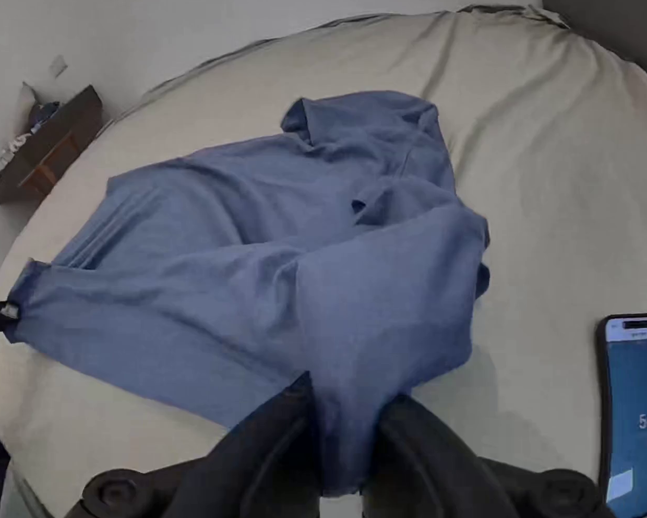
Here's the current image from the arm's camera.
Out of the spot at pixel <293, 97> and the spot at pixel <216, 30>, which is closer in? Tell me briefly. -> the spot at pixel <293, 97>
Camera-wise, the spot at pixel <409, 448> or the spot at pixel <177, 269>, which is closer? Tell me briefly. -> The spot at pixel <409, 448> is nearer the lens.
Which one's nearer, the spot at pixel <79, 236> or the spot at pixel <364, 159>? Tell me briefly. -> The spot at pixel <364, 159> is in front.
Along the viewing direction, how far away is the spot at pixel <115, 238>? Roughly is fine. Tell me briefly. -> I'd say 379 millimeters.
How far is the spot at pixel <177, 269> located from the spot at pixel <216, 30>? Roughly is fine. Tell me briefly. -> My estimate is 1303 millimeters.
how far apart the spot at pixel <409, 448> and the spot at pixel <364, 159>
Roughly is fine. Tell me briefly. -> About 296 millimeters.
